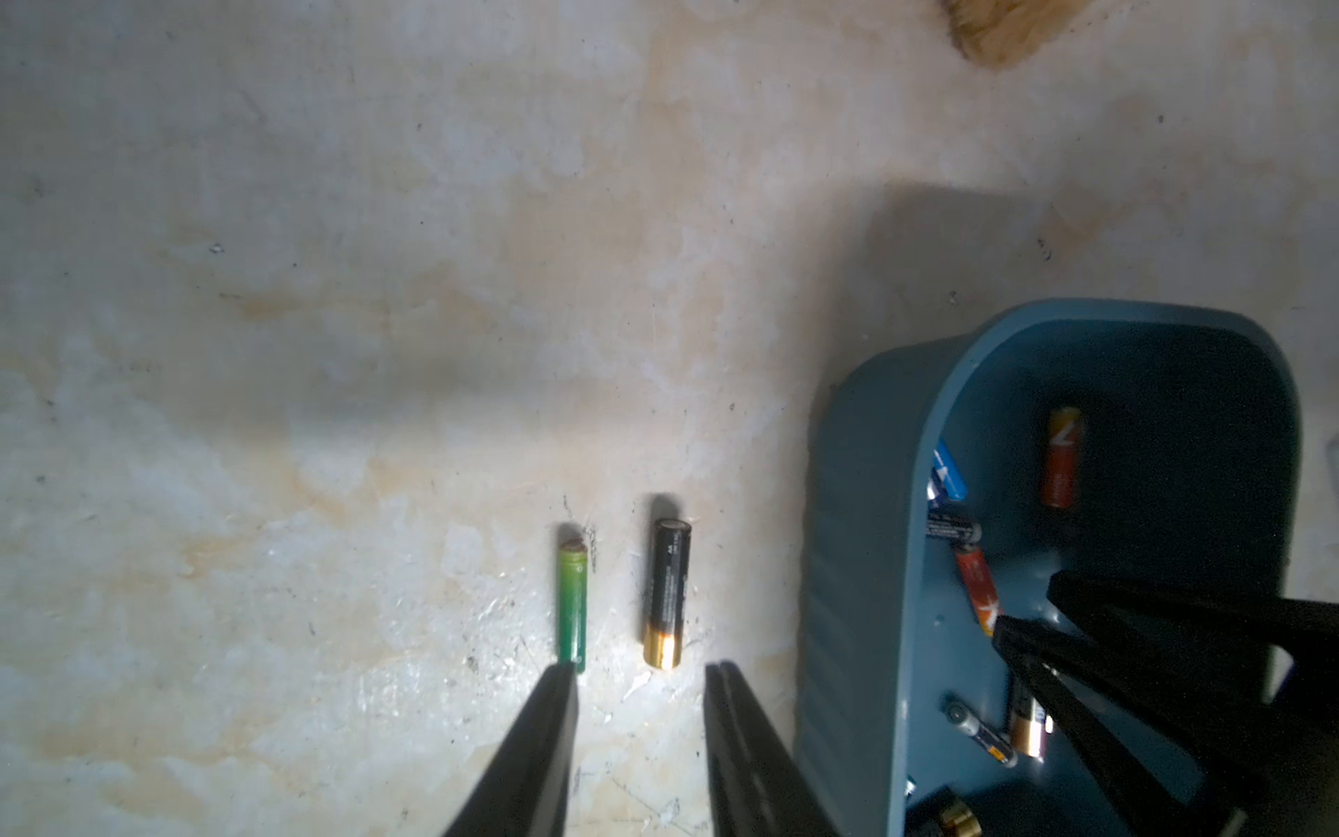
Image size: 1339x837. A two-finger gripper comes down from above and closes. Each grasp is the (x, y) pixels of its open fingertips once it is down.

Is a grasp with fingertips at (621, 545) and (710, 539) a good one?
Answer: Yes

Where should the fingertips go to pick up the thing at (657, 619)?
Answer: [[619, 587], [705, 585]]

